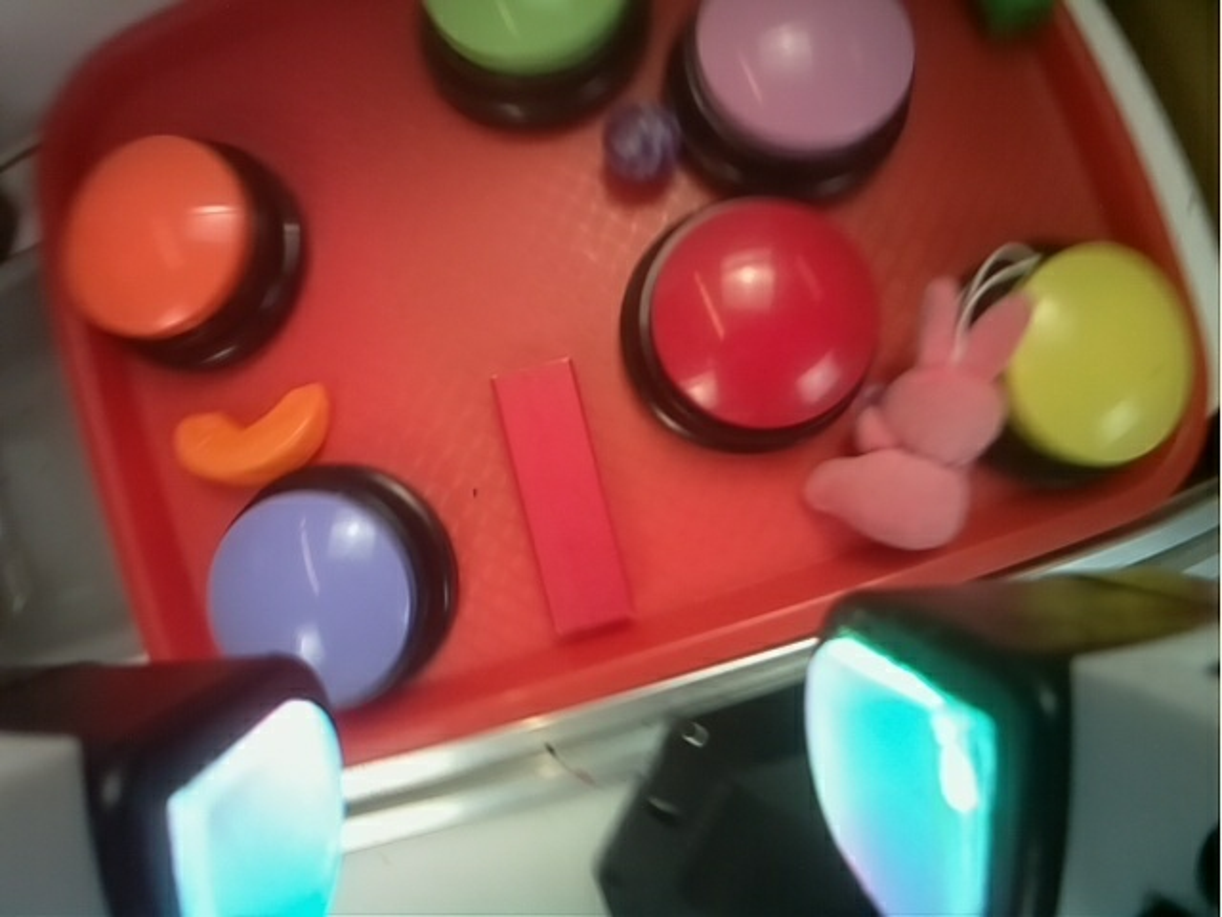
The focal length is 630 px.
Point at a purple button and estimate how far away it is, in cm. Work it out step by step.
Pixel: (804, 75)
Edges: (701, 78), (911, 78)
Span in the image = 911 - 701 = 210 px
Physical span ~ 6.5 cm
Depth = focal length * physical span / span in the image = 630 * 6.5 / 210 = 19.5 cm
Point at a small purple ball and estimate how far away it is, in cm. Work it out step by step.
Pixel: (642, 132)
Edges: (642, 104), (642, 182)
Span in the image = 182 - 104 = 78 px
Physical span ~ 2.4 cm
Depth = focal length * physical span / span in the image = 630 * 2.4 / 78 = 19.4 cm
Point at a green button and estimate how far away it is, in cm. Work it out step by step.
Pixel: (506, 37)
Edges: (445, 38), (608, 38)
Span in the image = 608 - 445 = 163 px
Physical span ~ 5.3 cm
Depth = focal length * physical span / span in the image = 630 * 5.3 / 163 = 20.5 cm
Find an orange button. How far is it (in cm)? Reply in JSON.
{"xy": [159, 237], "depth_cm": 20.5}
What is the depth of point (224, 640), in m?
0.21
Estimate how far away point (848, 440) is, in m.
0.22
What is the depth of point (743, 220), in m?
0.19
